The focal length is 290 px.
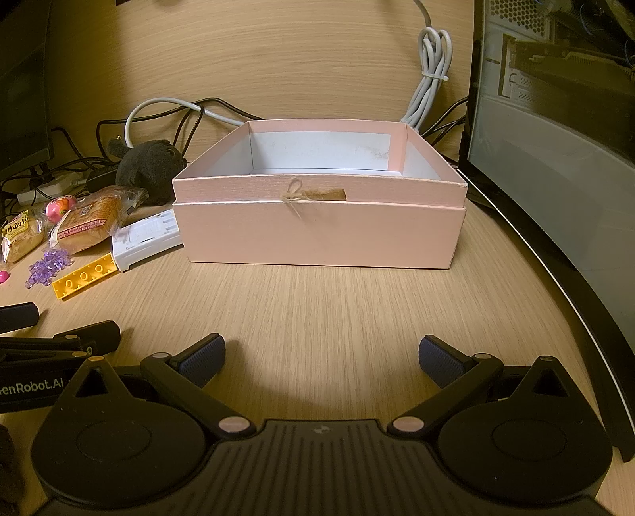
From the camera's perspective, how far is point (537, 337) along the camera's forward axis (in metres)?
0.16

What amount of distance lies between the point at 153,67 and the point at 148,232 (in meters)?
0.29

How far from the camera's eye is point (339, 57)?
307 mm

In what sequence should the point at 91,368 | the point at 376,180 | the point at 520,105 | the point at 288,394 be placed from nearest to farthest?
1. the point at 91,368
2. the point at 288,394
3. the point at 376,180
4. the point at 520,105

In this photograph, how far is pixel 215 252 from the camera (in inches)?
8.28

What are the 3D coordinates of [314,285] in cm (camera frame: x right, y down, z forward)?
(-0.2, 0.7, 20.1)

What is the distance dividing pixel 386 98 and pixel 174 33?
1.001 ft

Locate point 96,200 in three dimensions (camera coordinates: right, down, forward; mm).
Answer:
(-204, -68, 218)

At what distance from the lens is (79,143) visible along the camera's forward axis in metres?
0.36

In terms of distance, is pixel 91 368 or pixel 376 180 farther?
pixel 376 180

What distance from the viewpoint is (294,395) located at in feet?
0.46

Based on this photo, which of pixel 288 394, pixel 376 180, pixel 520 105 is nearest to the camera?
pixel 288 394

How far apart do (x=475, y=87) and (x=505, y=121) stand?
0.07m

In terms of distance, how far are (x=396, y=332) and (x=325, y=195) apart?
9.1 cm

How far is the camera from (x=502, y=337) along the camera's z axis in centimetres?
16.1

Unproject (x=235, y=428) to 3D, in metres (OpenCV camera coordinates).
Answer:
(-0.018, 0.033, 0.057)

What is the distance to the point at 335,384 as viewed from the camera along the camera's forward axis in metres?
0.14

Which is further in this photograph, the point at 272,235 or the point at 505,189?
the point at 505,189

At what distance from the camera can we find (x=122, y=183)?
258 millimetres

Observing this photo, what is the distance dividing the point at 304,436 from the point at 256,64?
15.93 inches

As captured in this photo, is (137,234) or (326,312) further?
(137,234)

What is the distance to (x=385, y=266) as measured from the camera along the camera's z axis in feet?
0.70

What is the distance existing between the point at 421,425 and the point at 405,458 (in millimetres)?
12
